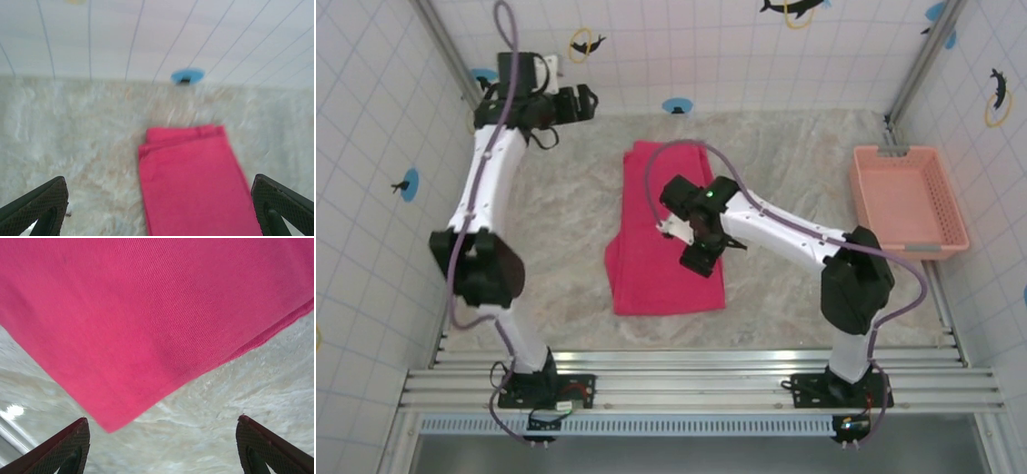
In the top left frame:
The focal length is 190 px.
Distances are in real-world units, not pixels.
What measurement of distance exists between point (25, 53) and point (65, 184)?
0.347m

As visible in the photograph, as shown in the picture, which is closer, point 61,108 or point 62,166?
point 62,166

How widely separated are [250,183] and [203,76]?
11.12 inches

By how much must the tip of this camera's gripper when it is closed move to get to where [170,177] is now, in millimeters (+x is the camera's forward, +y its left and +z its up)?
(285, -25, -81)

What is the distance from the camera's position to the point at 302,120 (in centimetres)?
58.5

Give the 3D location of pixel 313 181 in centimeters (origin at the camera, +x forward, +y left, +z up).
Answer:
(49.9, -41.1, -16.1)

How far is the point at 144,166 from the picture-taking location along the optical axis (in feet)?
1.236

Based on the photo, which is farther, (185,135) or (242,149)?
(242,149)

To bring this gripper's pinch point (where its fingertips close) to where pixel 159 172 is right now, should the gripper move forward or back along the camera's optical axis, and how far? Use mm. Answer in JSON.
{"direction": "forward", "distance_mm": 283}

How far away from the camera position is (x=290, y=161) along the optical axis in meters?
0.504

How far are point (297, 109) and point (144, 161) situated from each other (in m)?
0.532

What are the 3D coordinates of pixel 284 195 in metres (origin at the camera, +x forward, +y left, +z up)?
(0.071, -0.048, -0.028)

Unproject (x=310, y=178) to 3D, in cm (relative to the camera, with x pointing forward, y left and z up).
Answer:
(50.0, -40.5, -15.3)

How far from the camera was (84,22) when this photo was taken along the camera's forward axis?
0.305 m

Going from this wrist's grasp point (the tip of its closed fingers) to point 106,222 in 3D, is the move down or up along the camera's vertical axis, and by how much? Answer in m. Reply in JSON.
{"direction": "down", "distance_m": 0.144}

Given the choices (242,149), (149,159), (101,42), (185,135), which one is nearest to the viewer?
(101,42)

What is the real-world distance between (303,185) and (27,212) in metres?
0.608

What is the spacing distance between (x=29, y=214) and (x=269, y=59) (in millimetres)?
543

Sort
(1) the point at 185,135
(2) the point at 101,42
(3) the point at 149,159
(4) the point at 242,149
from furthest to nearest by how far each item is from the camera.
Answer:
(4) the point at 242,149 > (1) the point at 185,135 > (3) the point at 149,159 > (2) the point at 101,42

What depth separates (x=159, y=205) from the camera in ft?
1.172

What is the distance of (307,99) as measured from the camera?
2.089 feet

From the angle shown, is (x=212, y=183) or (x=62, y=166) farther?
(x=212, y=183)

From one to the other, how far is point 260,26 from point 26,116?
482 millimetres

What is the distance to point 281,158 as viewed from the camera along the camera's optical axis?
0.499m

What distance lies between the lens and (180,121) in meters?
0.458

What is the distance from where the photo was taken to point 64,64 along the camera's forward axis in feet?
1.253

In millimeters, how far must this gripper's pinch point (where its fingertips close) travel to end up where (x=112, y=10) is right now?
289
